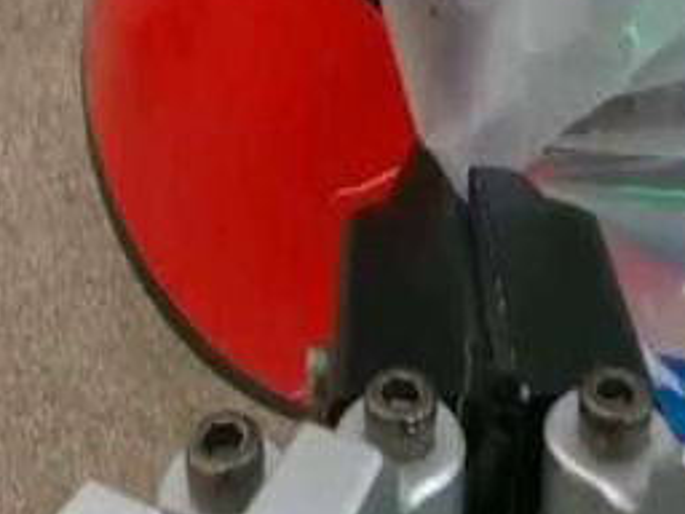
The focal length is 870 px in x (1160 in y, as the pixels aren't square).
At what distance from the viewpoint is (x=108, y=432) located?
39.7 cm

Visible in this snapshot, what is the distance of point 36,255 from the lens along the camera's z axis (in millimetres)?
407

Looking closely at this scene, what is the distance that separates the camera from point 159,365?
0.417 m

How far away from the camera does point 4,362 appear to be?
38.7 centimetres

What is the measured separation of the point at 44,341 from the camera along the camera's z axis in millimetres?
397

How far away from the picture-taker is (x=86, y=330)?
1.334 feet

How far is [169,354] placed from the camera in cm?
42.0
